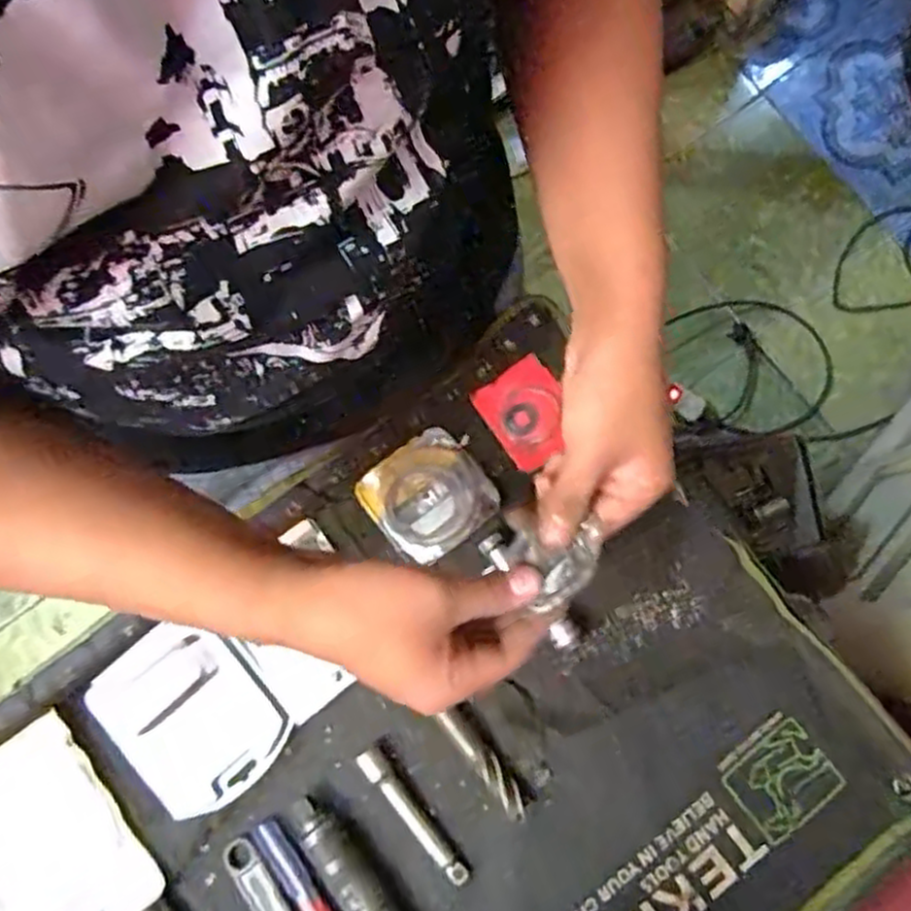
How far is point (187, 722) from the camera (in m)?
0.572
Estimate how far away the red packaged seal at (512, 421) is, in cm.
63.5
